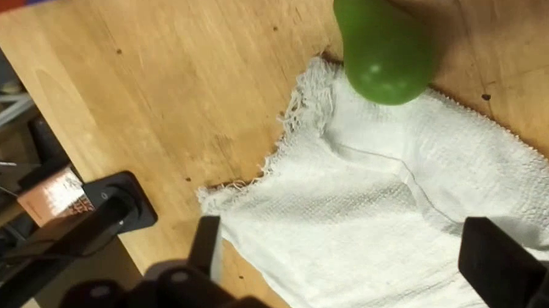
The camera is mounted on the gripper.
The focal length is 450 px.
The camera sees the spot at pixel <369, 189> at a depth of 42.1 cm.
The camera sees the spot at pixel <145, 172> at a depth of 51.3 cm.
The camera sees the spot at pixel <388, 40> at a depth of 30.6 cm.
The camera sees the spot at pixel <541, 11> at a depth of 31.9 cm.
